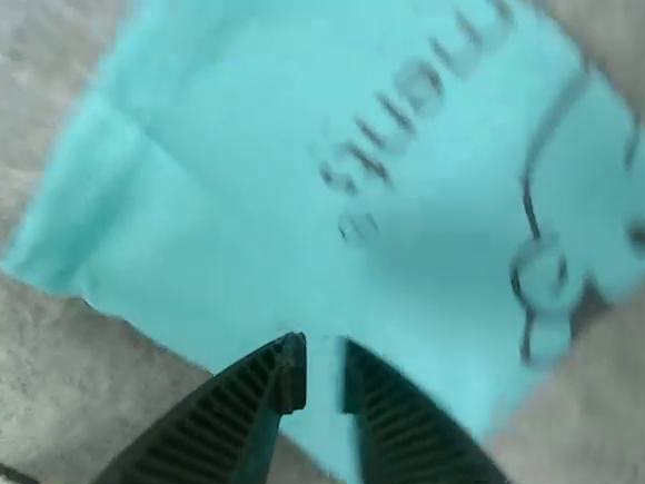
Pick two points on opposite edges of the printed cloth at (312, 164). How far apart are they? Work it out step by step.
Physical span ≈ 17.3 cm
Opposite edges: (117, 42), (571, 328)
Span in pixels = sqrt((571 - 117)^2 + (328 - 42)^2) = 537 px
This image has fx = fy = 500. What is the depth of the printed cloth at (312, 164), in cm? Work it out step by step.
Depth = focal length * physical span / span in pixels = 500 * 17.3 / 537 = 16.1 cm
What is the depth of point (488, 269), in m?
0.169
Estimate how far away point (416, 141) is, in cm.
15.6
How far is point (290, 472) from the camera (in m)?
0.202
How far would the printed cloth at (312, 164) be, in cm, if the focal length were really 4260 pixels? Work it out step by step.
Depth = focal length * physical span / span in pixels = 4260 * 17.3 / 537 = 137.2 cm
